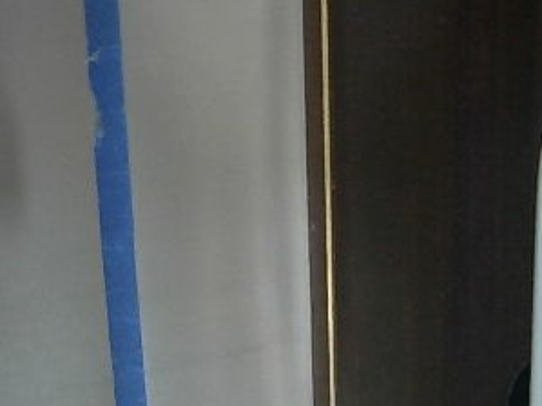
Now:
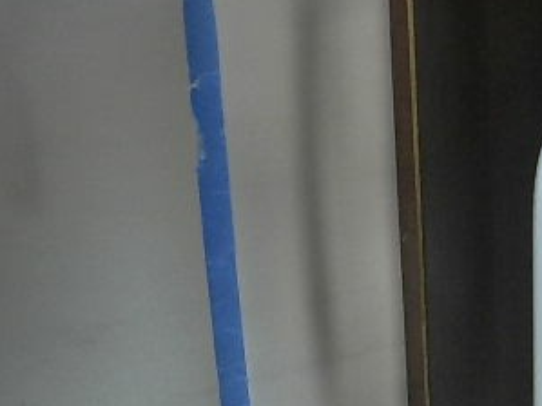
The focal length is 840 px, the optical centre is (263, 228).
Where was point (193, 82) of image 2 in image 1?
[91, 55]
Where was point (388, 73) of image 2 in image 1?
[300, 56]
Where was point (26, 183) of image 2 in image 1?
out of view
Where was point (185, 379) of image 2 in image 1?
[77, 370]
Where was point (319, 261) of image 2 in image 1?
[223, 250]
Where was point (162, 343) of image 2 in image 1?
[52, 332]
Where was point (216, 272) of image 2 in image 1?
[113, 258]
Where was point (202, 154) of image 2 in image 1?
[99, 133]
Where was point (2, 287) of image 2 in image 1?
out of view
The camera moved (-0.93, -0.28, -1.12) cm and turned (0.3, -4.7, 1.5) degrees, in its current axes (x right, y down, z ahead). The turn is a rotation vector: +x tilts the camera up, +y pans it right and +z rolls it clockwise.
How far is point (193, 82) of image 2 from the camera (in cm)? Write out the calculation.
Match in image 1: (91, 55)
Lens distortion: small
Without the rotation = (91, 55) rotated by (-0.3, 4.7, -1.5) degrees = (158, 65)
Disparity in x = 158 - 193 = -35 px
Pixels from centre = 158 - 263 = -105 px
Depth = (focal length * move right - pixels from centre * move ahead) / disparity = (840 * (-0.93) - (-105) * (-1.12)) / (-35) = (-781.2 - 117.6) / (-35) = -898.8 / (-35) = 25.7 cm
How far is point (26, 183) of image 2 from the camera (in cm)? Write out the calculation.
Match in image 1: out of view, so can't triangulate
Estimated depth: about 24.2 cm
